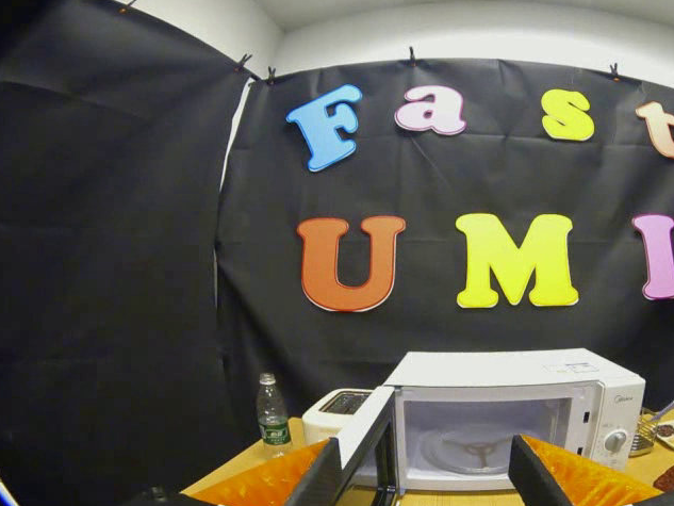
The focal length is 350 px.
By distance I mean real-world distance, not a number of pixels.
**Question:** Work out how far the spot at <507, 231> is from the spot at <286, 326>.
**Answer:** 70.8 centimetres

**Question:** Tell me which of the spot at <507, 231> and the toaster at pixel <337, 410> sits nearer to the lens.
**Answer:** the toaster at pixel <337, 410>

**Question:** Work out how far the spot at <547, 303> is from the toaster at pixel <337, 410>.
**Answer:** 66.0 centimetres

**Question:** Please compute the straight-line distance between the spot at <274, 111> and the spot at <623, 463>.
**Answer:** 149.5 centimetres

**Question:** From the camera, how far is the spot at <392, 400>?
**Answer:** 43.1 centimetres

**Question:** How far is the spot at <623, 463> from me, looking through this camera?
**Answer:** 28.8 centimetres

**Question:** Checking: how far is the spot at <286, 326> from my camera right now?
**Answer:** 96.9 centimetres

**Question:** Tell me the distance from the viewpoint to the spot at <547, 303>.
**Answer:** 79.7 centimetres

